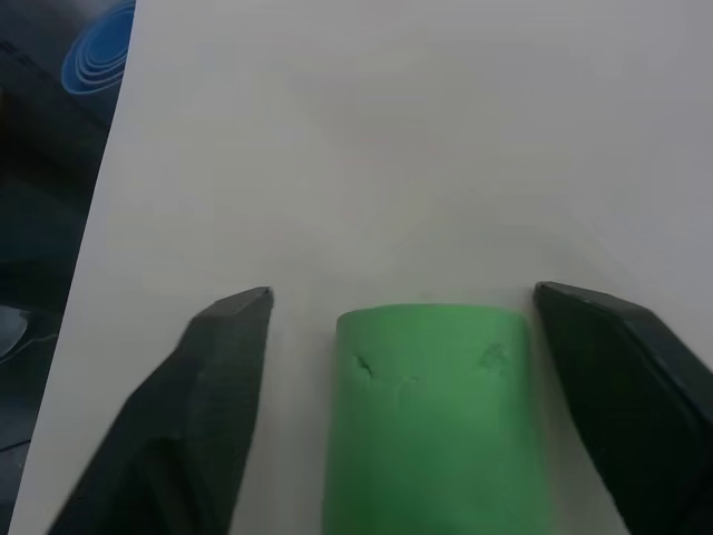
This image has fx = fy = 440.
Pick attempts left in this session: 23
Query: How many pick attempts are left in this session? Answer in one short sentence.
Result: There are 23 pick attempts left.
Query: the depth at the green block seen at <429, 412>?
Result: 2.9 in
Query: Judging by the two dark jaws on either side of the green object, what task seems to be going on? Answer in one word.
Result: Grasping
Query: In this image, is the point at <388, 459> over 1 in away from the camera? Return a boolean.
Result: true
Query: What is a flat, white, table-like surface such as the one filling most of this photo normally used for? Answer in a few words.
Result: Setting things on
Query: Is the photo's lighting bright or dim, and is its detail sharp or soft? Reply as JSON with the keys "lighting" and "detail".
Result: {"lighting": "dim", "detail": "soft"}
